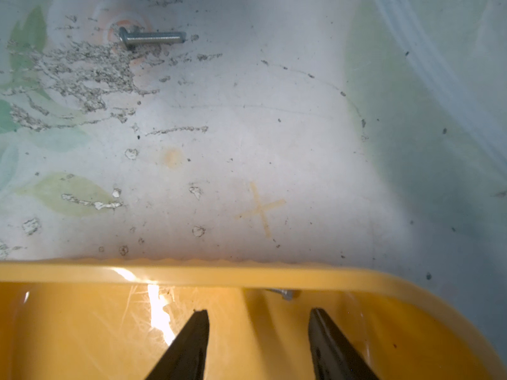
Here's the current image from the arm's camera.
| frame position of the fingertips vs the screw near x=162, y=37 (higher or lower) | lower |
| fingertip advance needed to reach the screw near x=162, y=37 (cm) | 10.9 |
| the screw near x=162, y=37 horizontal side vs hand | left |
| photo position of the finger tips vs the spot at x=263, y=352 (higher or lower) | higher |
